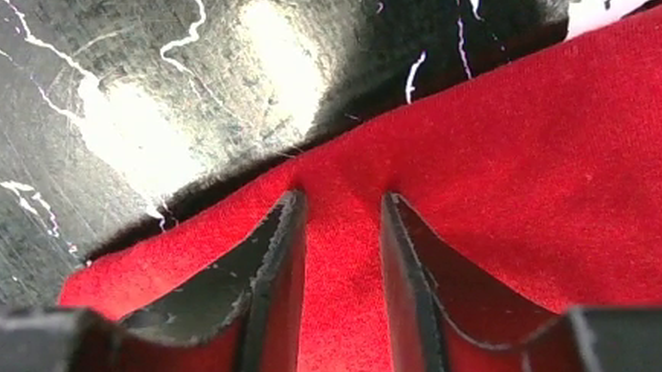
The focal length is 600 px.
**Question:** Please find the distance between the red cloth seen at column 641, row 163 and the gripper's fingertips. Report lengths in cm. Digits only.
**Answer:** 6.9

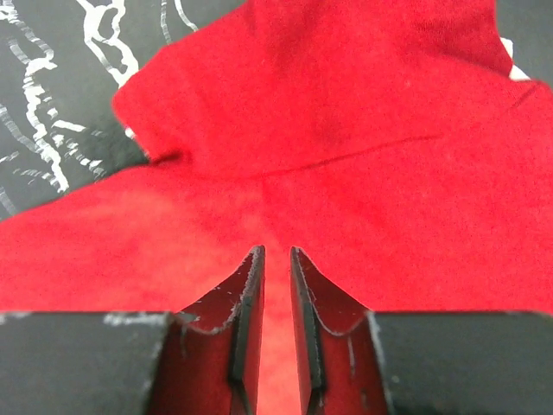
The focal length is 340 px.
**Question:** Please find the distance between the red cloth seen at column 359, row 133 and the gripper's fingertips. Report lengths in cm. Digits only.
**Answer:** 8.3

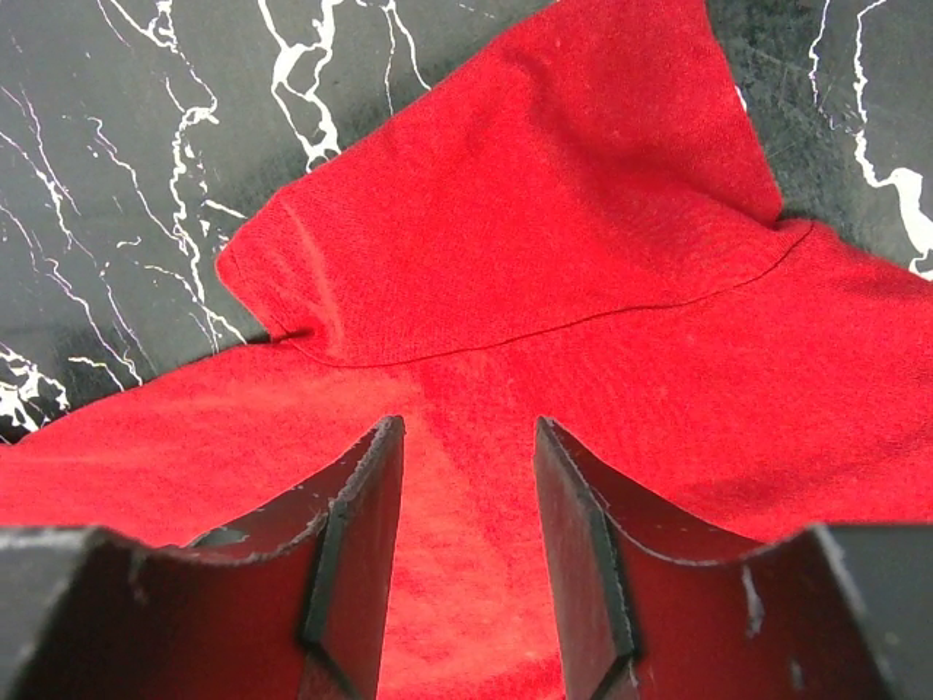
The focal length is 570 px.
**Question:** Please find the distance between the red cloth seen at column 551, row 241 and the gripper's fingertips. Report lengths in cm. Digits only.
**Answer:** 8.6

